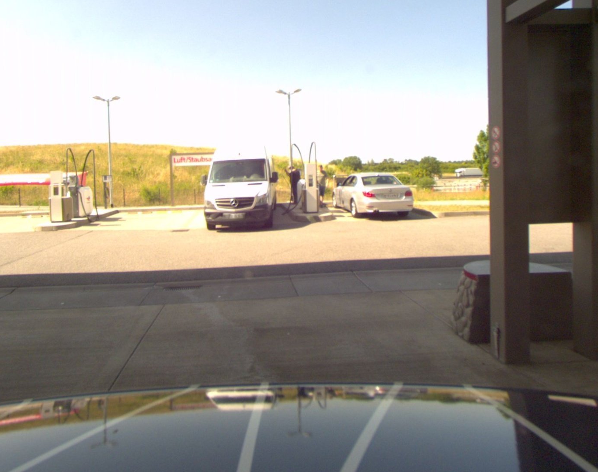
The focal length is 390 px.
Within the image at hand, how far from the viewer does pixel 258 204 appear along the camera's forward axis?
11100 mm

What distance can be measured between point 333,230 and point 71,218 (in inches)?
340

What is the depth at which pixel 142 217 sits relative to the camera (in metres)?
15.4

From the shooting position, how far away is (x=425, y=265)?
7.22 m

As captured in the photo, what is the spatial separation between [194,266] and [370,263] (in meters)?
3.27

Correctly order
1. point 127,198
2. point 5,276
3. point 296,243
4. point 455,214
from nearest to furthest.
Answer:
point 5,276, point 296,243, point 455,214, point 127,198

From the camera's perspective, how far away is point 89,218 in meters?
14.1

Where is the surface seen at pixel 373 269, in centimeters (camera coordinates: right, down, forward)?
(124, 54, 702)

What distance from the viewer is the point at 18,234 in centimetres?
1172

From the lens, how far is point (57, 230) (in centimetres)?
1153

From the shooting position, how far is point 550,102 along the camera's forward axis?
3.16 m

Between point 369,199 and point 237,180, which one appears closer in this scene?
point 237,180

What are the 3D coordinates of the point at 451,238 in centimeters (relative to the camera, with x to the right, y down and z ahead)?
(363, 1, 998)

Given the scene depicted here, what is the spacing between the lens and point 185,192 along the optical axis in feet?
125

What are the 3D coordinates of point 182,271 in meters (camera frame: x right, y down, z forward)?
(-2.15, 0.64, 7.17)

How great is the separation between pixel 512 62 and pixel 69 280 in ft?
22.6

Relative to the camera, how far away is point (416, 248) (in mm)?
8756

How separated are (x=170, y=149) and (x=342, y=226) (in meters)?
54.8

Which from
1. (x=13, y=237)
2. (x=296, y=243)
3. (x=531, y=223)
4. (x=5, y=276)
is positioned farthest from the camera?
(x=13, y=237)

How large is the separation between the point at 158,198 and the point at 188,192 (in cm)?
388

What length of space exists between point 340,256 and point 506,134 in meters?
5.26

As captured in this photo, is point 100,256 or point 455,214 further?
point 455,214

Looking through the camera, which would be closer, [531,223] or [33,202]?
[531,223]
